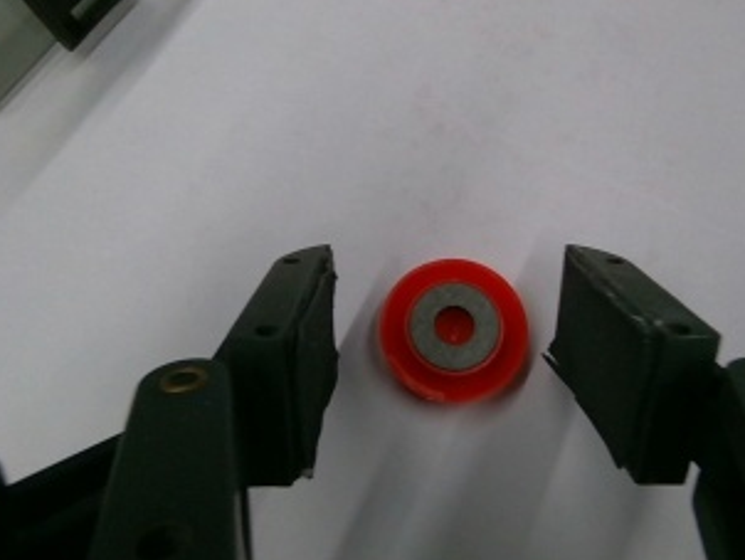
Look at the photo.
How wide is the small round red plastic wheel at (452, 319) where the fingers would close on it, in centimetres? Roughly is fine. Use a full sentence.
In reality, the small round red plastic wheel at (452, 319) is 3 cm wide.
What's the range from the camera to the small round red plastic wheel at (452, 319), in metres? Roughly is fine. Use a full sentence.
The camera sees the small round red plastic wheel at (452, 319) at a depth of 0.11 m.
